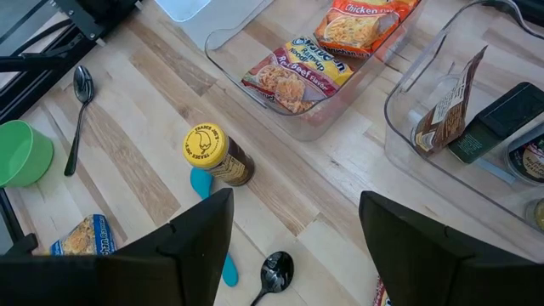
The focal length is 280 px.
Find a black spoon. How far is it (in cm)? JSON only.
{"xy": [278, 266], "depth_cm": 31.2}
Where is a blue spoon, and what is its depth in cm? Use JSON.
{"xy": [201, 187], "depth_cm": 38.1}
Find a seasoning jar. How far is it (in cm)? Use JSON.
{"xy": [214, 153], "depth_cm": 28.3}
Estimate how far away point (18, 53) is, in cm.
61.6
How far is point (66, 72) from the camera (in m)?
0.559
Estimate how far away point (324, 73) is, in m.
0.346
